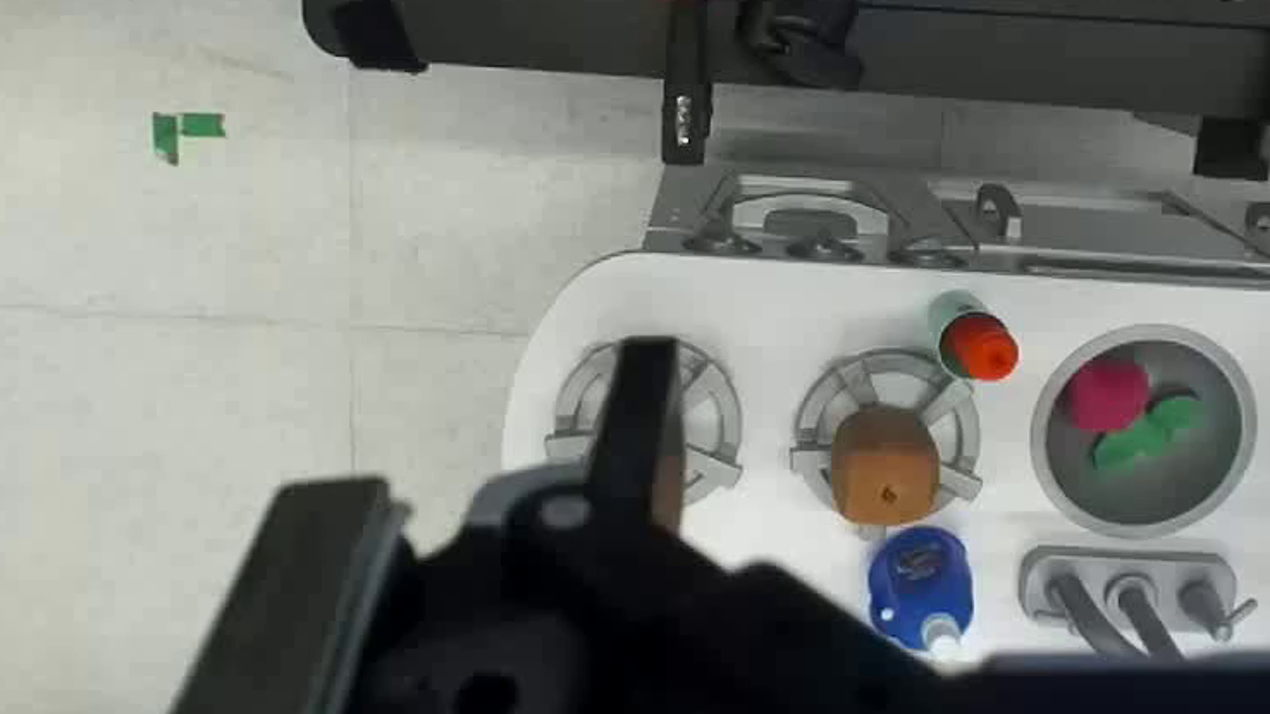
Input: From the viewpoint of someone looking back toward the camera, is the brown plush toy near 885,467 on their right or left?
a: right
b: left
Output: b
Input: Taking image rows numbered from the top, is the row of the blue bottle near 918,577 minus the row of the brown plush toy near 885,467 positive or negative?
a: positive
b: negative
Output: a
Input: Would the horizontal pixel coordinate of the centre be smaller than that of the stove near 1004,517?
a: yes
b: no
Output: a
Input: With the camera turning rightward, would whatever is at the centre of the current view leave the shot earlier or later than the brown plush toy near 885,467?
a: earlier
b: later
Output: a
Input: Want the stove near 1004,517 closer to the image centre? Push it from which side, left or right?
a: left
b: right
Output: b
